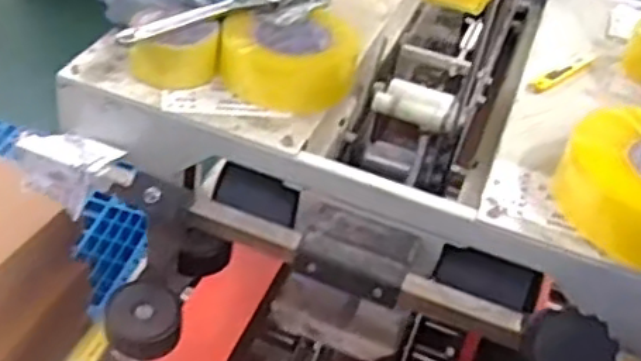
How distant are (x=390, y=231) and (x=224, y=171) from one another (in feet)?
0.54

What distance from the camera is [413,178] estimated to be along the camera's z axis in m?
0.84

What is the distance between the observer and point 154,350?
0.76 metres

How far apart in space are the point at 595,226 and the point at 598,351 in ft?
0.47

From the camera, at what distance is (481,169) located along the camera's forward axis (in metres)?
0.78

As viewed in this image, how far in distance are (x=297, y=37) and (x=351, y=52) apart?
0.06 meters

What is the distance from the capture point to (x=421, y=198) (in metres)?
0.72

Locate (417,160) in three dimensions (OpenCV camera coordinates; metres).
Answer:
(0.096, -0.021, 0.841)

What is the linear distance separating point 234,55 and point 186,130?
9.1cm

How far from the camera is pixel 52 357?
1.09 m

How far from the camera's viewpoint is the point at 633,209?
716mm

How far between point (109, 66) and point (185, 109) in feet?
0.35

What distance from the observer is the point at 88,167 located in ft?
2.47

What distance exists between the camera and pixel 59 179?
0.76m

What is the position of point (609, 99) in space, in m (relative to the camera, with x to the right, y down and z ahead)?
(0.292, -0.084, 0.881)

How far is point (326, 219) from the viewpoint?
74.6 cm

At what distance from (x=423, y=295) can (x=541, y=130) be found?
23.2cm

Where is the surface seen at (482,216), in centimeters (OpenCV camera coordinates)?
(13.3, 3.0, 70.2)
